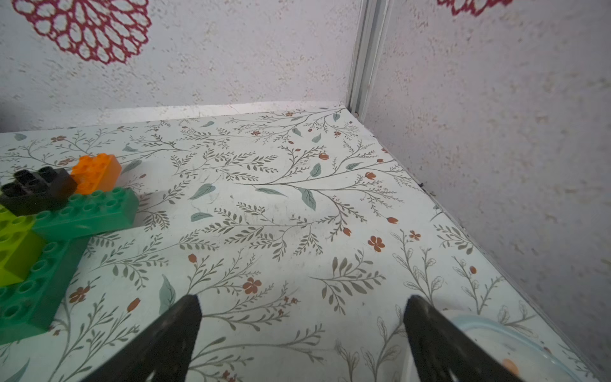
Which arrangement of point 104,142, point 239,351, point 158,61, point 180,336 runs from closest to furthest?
point 180,336, point 239,351, point 104,142, point 158,61

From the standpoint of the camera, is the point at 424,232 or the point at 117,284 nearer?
the point at 117,284

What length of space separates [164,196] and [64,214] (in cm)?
8.7

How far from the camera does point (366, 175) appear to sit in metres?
0.31

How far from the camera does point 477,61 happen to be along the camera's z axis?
0.26 metres

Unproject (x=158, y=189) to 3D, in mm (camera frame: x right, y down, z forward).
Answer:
(-180, 3, 265)

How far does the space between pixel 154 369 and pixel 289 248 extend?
153mm

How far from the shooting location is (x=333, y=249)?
222mm

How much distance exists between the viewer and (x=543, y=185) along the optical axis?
212 mm

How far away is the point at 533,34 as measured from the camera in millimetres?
205

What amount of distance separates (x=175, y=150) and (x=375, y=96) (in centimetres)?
39.5

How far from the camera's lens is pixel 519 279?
0.786 ft

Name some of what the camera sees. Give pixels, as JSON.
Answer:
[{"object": "clear plastic lid", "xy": [516, 347]}]

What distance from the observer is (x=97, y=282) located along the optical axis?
0.604 feet

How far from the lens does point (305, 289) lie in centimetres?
19.1

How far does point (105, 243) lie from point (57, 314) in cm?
6.0

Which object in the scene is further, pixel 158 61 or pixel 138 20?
pixel 158 61

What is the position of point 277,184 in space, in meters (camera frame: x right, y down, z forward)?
(-0.034, -0.004, 0.288)
